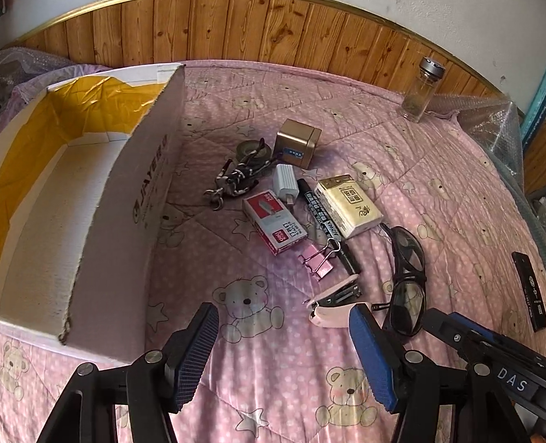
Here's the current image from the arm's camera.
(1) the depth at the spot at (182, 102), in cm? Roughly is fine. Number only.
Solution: 27
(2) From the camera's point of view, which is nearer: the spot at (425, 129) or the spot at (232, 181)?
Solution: spot at (232, 181)
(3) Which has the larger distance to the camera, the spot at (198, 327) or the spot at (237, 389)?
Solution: spot at (237, 389)
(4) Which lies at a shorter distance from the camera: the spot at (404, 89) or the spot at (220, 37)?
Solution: spot at (220, 37)
